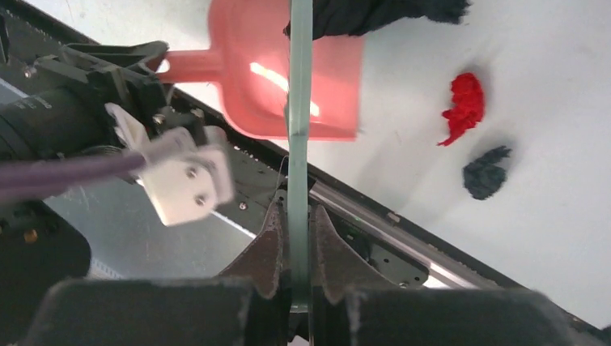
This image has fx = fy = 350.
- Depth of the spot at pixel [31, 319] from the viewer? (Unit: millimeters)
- In this image, the depth of the spot at pixel [31, 319] is roughly 143 millimeters.
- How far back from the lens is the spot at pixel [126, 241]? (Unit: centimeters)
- The spot at pixel [126, 241] sits 62.0 centimeters from the camera.
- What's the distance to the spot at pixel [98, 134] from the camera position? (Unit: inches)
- The distance between the lens and the spot at pixel [98, 134] is 8.4 inches.
